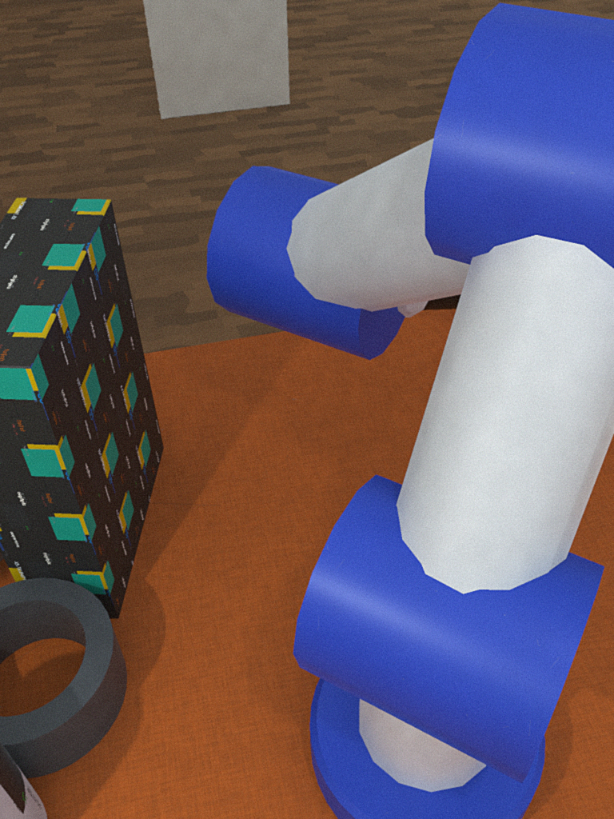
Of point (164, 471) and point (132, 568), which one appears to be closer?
point (132, 568)

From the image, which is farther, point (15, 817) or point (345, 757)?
point (345, 757)

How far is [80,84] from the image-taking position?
3.211 meters

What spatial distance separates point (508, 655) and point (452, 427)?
9.5 cm

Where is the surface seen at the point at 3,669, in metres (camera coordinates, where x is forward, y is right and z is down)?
(0.516, -0.201, 0.173)

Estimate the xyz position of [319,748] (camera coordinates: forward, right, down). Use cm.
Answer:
(44.2, 0.7, 19.2)

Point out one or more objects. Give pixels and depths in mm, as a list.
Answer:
- box (72, 400): 437 mm

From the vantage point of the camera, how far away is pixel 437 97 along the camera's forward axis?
10.036 feet

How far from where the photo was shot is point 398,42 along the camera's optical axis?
3.491 meters

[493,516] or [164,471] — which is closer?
[493,516]

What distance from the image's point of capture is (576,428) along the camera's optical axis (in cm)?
30.8

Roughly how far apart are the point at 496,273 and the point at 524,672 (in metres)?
0.159

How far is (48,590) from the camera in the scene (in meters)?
0.502

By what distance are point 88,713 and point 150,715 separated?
0.050m

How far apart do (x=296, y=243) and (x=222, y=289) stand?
0.072 m

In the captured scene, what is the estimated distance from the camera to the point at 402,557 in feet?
1.110

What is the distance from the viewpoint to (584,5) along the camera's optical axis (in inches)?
150.13

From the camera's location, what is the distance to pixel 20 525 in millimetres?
471
